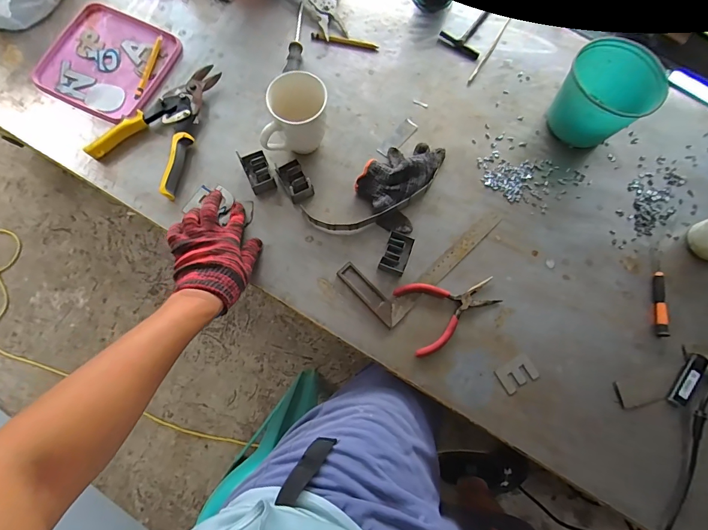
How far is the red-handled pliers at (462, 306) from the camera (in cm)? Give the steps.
Opposite edges: (490, 276), (416, 356)
Physical size across the view ≈ 15.7 cm
Apparent size = √((490 − 416)² + (356 − 276)²) = 109 px
Focal length ≈ 380 px
Distance = focal length × physical size ÷ apparent size = 380 × 15.7 ÷ 109 = 54.7 cm
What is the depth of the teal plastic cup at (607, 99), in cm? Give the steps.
Opposite edges: (637, 42), (583, 148)
Physical size across the view ≈ 18.4 cm
Apparent size = √((637 − 583)² + (148 − 42)²) = 119 px
Distance = focal length × physical size ÷ apparent size = 380 × 18.4 ÷ 119 = 58.8 cm
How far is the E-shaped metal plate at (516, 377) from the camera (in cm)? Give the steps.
Opposite edges: (501, 384), (533, 363)
Physical size across the view ≈ 5.4 cm
Apparent size = √((533 − 501)² + (384 − 363)²) = 38 px
Distance = focal length × physical size ÷ apparent size = 380 × 5.4 ÷ 38 = 54.0 cm
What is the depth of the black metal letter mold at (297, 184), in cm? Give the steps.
Opposite edges: (284, 164), (306, 199)
Physical size across the view ≈ 6.4 cm
Apparent size = √((306 − 284)² + (199 − 164)²) = 41 px
Distance = focal length × physical size ÷ apparent size = 380 × 6.4 ÷ 41 = 59.3 cm
